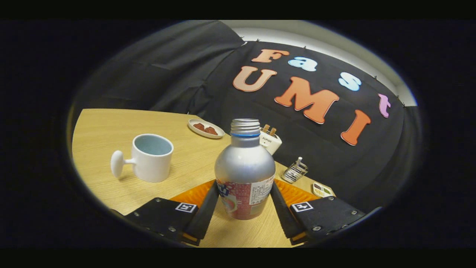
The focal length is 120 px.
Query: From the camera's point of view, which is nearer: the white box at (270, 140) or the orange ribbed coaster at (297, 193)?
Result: orange ribbed coaster
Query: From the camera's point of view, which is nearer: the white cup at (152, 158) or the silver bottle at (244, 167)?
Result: silver bottle
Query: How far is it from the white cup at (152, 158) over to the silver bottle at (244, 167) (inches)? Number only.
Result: 5.2
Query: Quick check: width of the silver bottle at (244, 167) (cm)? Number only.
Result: 5.9
